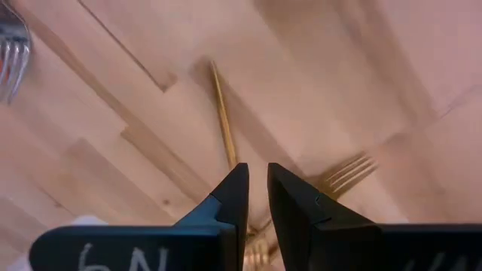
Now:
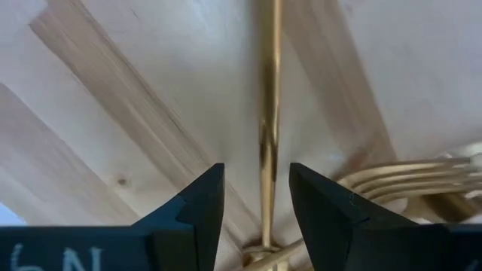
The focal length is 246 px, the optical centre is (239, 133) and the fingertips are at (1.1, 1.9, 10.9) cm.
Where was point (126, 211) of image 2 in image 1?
[169, 219]
